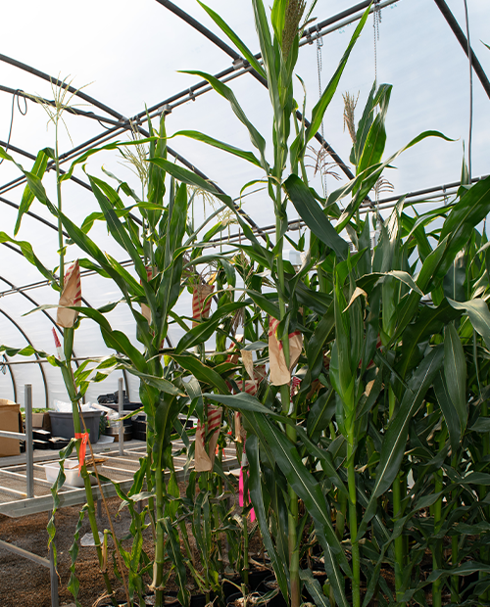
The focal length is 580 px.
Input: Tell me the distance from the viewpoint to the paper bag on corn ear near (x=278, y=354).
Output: 84 in
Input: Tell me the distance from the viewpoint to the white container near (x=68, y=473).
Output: 147 in
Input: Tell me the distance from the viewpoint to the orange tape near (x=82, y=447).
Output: 103 in
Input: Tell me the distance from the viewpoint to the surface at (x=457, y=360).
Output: 75 in
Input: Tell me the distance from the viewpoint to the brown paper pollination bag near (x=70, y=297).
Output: 100 in
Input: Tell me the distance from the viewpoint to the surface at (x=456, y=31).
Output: 195 in
